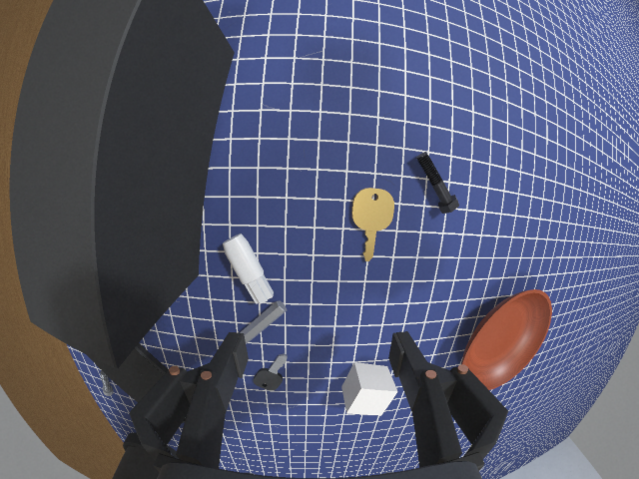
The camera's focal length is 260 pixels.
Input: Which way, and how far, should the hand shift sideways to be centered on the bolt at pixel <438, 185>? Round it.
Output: right: 7 centimetres
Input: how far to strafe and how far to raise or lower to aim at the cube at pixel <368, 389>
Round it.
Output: right: 3 centimetres; down: 5 centimetres
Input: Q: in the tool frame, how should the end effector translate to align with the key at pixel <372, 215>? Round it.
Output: right: 3 centimetres; up: 6 centimetres
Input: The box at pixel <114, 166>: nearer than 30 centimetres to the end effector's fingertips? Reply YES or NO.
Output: YES
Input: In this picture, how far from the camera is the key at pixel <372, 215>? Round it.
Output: 15 centimetres
